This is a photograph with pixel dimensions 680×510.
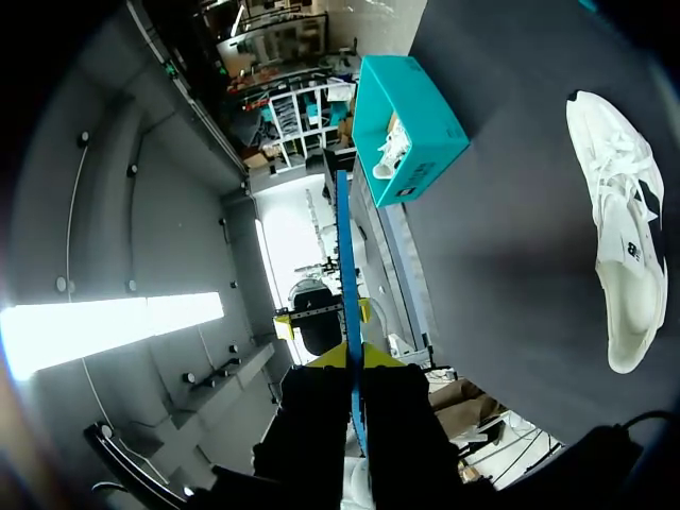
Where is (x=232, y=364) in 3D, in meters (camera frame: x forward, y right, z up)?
(3.131, -2.157, -1.791)

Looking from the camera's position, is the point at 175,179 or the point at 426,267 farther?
the point at 175,179

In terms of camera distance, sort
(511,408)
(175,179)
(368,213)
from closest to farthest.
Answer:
(511,408), (368,213), (175,179)

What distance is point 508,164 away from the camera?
29.0 cm

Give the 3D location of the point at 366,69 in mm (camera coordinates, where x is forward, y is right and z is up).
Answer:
(407, 23, 482)

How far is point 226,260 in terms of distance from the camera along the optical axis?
435.1 centimetres

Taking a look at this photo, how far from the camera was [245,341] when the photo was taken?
13.711ft

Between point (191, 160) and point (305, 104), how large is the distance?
2.26 m

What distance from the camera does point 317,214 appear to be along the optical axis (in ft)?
15.75

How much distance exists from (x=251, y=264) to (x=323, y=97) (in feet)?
12.34

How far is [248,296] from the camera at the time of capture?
463.6 centimetres

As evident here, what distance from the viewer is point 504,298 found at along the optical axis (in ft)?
1.32

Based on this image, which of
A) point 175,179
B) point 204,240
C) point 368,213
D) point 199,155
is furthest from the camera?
point 204,240

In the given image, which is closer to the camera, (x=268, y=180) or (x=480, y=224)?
(x=480, y=224)

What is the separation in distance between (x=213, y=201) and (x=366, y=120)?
485.4 centimetres

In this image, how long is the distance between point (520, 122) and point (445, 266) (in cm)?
48.0

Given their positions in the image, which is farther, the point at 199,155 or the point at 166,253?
the point at 199,155

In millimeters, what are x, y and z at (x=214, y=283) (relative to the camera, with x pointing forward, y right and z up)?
(3611, -2710, -412)

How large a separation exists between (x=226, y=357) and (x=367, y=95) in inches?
166.78

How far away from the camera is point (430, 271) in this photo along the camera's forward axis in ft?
2.52

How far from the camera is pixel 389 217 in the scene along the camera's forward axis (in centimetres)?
128.2

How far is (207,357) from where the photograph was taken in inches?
106.35

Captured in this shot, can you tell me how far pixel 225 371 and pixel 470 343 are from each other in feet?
11.39
